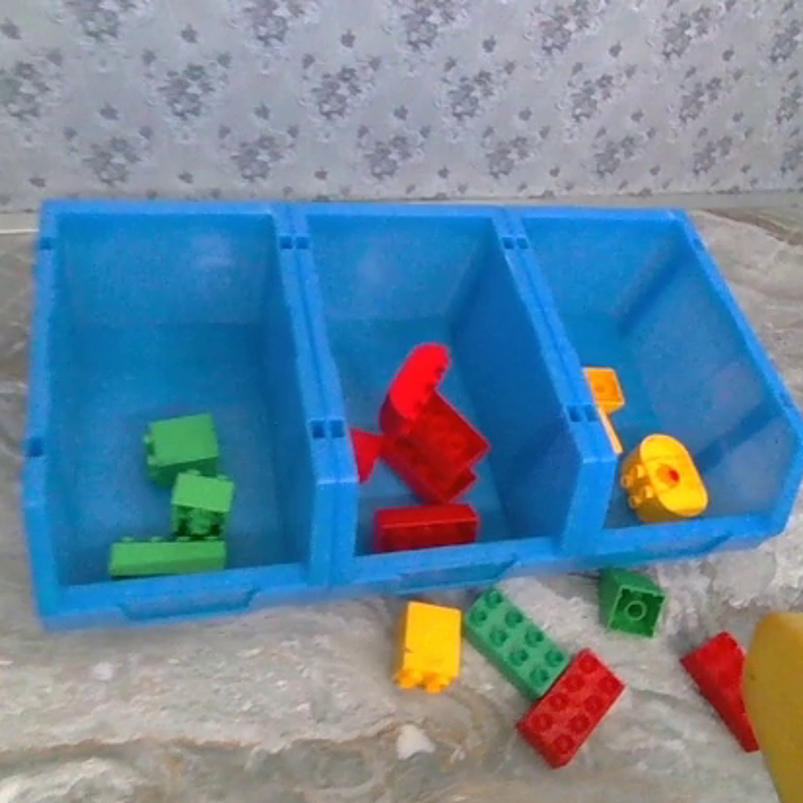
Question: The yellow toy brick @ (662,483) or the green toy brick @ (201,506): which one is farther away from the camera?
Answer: The yellow toy brick.

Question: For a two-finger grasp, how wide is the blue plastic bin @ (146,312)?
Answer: 147 mm.

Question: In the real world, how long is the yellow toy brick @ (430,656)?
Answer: 47 mm.

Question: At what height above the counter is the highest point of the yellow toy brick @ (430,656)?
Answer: 32 mm.

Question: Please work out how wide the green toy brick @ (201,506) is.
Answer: 32 mm.

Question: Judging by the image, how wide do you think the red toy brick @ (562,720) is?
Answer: 32 mm.

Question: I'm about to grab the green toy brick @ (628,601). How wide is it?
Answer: 40 mm.

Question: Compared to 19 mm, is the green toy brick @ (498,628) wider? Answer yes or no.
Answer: Yes.

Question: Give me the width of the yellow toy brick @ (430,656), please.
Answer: 33 mm.

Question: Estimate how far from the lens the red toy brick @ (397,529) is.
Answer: 467 mm.

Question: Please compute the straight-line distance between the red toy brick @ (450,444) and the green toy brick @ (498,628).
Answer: 116 mm.

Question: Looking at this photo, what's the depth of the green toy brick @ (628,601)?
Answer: 484 mm.

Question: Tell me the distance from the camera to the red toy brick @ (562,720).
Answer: 438 mm.

